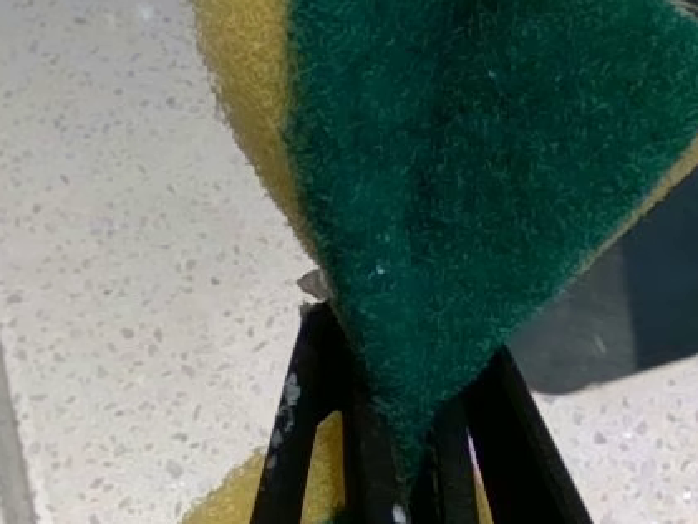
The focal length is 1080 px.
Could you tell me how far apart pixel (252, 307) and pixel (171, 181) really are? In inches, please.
~2.5 in

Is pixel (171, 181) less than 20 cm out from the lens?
No

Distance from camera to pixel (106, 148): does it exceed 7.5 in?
Yes

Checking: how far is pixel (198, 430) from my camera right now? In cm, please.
Looks like 33.2 cm.

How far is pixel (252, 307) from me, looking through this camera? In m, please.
Around 0.356 m.

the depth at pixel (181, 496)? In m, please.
About 0.318 m from the camera.

